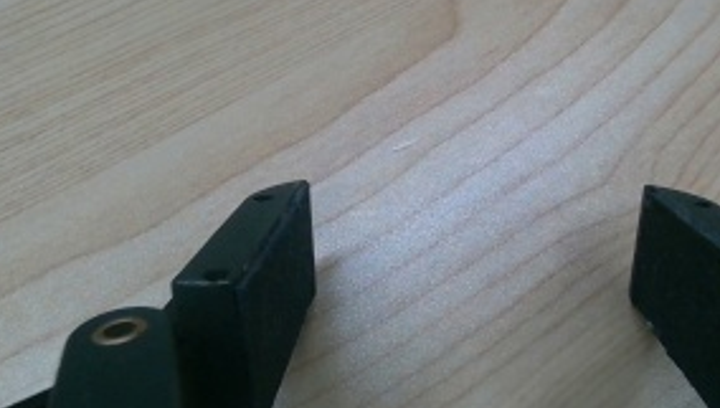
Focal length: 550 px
Distance of point [541, 371] from camera < 15 centimeters? Answer yes or no. Answer: Yes
Work out how far point [607, 340] is from point [62, 302]. Answer in centimetres. Answer: 10.3
What distance separates point [574, 297] from the camera? Answer in centimetres. Answer: 10.2
Which is farther out, point [366, 343] or point [371, 69]? Answer: point [371, 69]
For point [396, 3] and point [607, 340], which is farther from the camera? Answer: point [396, 3]
Depth to point [62, 302], please. Answer in centimetres. Answer: 11.2
Estimate the true distance between point [371, 69] and point [574, 297]. Answer in centimetres. Answer: 7.1
